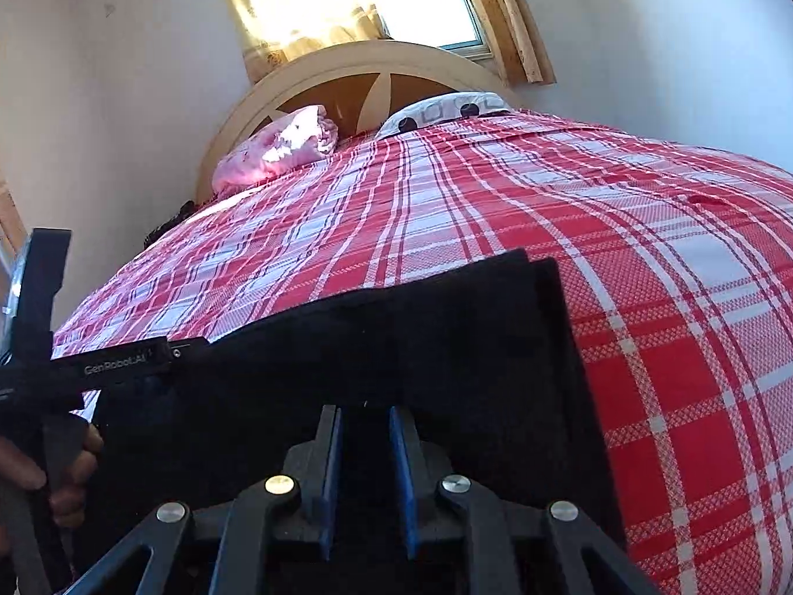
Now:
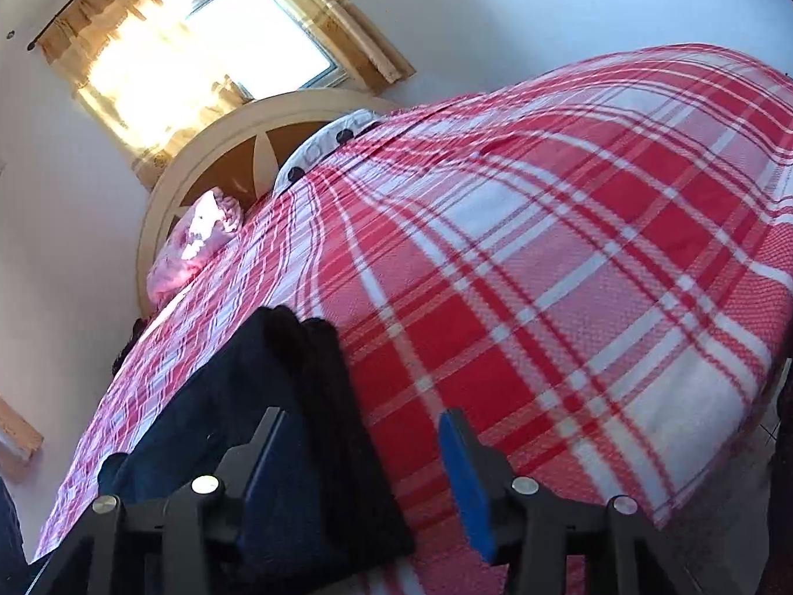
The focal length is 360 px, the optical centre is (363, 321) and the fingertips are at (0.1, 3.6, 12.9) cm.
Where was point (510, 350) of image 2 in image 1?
[734, 420]
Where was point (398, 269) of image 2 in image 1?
[623, 277]
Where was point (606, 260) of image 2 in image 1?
out of view
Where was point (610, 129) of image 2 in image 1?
out of view
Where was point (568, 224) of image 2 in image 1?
[780, 319]
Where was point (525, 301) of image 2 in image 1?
[748, 376]
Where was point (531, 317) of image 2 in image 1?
[752, 394]
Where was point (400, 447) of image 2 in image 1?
[633, 486]
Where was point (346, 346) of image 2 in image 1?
[575, 337]
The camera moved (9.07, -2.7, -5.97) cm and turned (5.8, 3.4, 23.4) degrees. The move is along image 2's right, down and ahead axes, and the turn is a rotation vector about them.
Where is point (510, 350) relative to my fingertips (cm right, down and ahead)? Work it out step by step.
In image 1: (734, 420)
Lens distortion: too large to triangulate
Depth by eye ≈ 15.0 cm
Right of the camera ≈ 6.6 cm
Down from the camera ≈ 1.3 cm
Offset = (right, down, depth) - fingertips = (6.6, 1.3, 15.0) - (0.1, 3.6, 12.9) = (6.5, -2.3, 2.1) cm
Would closing now pinch that exact spot? no
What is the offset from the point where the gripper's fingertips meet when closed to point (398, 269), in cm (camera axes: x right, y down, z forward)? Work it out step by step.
In image 1: (623, 277)
Lens distortion: too large to triangulate
Depth by eye ≈ 22.5 cm
Right of the camera = (x - centre x) * depth / focal length = (398 - 363) * 22.5 / 360 = 2.2 cm
Down from the camera = (y - centre y) * depth / focal length = (269 - 321) * 22.5 / 360 = -3.2 cm
Offset = (right, down, depth) - fingertips = (2.2, -3.2, 22.5) - (0.1, 3.6, 12.9) = (2.1, -6.8, 9.6) cm
Would closing now pinch that exact spot? no
